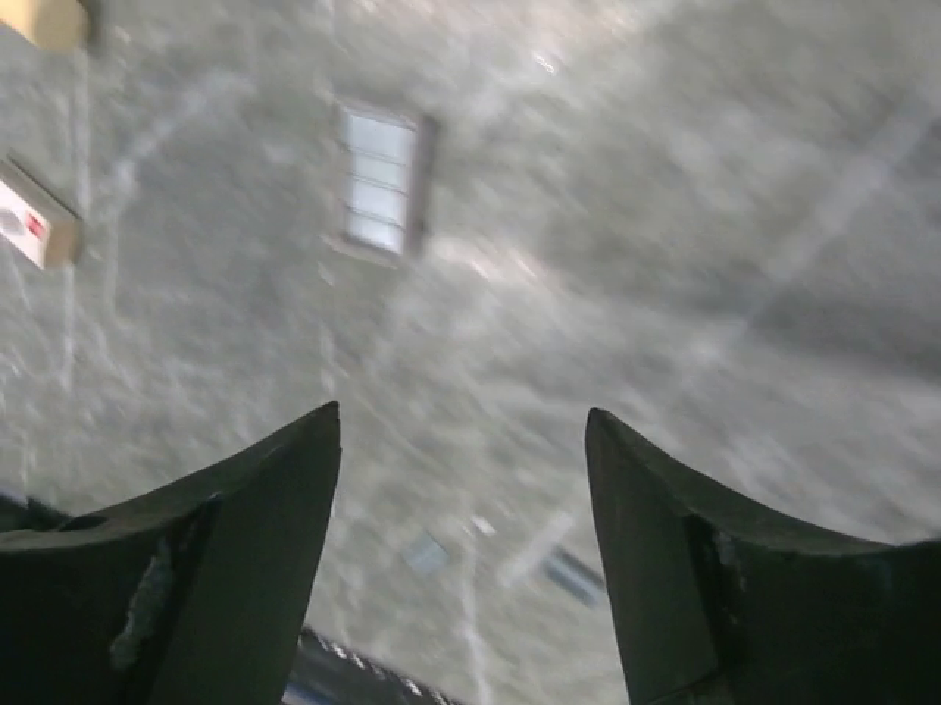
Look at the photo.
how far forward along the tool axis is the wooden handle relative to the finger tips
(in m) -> 0.165 metres
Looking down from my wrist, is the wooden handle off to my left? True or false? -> True
